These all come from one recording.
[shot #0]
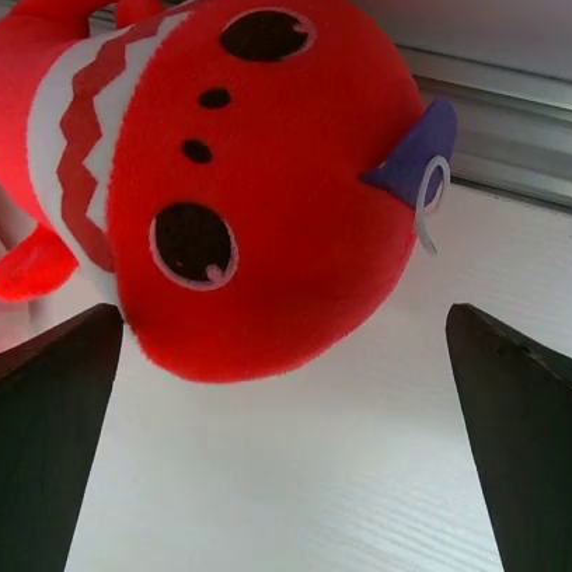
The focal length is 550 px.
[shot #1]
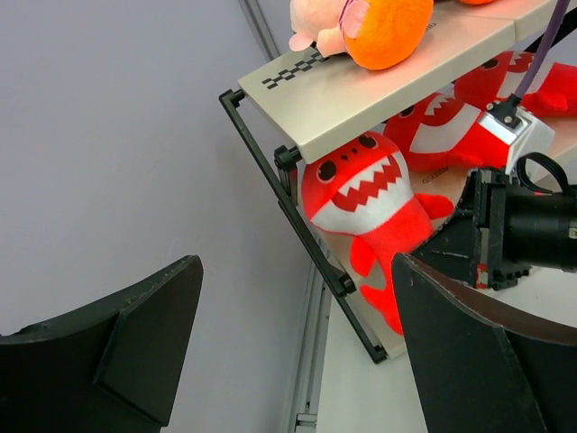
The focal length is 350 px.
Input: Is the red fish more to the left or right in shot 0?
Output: Left
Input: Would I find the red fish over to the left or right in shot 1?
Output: Right
